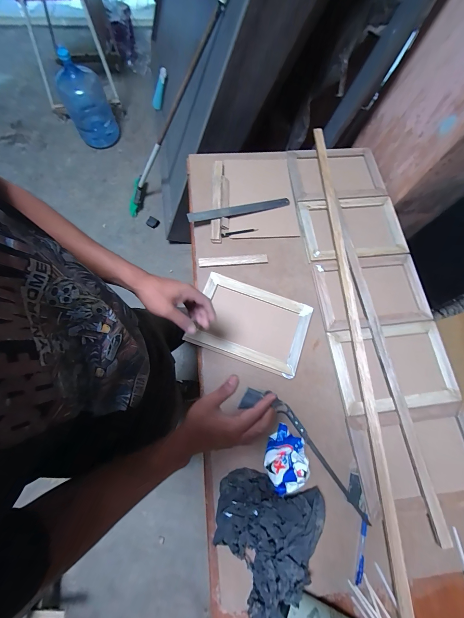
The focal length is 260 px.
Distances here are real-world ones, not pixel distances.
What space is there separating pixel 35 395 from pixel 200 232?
637 mm

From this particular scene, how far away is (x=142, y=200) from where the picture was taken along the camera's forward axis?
1.67 metres

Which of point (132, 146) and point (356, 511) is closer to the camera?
point (356, 511)

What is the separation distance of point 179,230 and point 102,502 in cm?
140.5

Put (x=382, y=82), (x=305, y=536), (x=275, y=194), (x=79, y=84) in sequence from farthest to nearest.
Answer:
(x=79, y=84)
(x=382, y=82)
(x=275, y=194)
(x=305, y=536)

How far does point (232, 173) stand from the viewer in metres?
0.84

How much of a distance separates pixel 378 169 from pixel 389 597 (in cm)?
115.3

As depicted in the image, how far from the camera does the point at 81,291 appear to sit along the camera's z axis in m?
0.30

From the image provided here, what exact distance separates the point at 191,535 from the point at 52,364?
1315 mm

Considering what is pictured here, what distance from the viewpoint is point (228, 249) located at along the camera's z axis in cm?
76.3

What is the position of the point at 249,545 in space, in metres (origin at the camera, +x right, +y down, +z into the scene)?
(0.035, 0.481, 0.524)

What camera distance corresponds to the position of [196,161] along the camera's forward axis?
85.5 cm

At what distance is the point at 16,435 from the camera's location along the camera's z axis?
0.20m

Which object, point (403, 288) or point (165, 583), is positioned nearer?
point (403, 288)

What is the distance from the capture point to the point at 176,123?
148.5 cm

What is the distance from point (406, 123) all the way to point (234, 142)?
2.497 ft

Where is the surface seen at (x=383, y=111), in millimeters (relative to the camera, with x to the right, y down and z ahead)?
(527, -689, 898)

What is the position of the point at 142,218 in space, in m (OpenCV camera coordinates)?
(-0.571, -0.578, 1.649)

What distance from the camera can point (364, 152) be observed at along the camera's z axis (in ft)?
2.93

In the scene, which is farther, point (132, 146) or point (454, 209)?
point (132, 146)

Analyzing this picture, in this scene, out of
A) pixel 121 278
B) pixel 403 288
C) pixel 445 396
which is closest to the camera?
pixel 121 278

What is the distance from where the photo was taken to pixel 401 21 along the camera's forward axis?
0.76m

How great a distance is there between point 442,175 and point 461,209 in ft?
0.60
